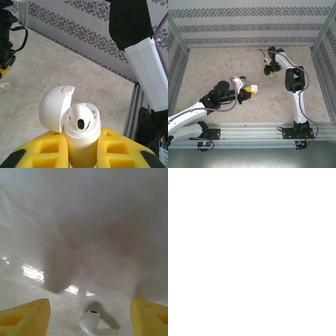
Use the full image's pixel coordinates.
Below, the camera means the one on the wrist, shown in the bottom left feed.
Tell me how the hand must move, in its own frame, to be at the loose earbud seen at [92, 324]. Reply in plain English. 2 mm right, 14 mm down and 4 mm back in the hand's frame.
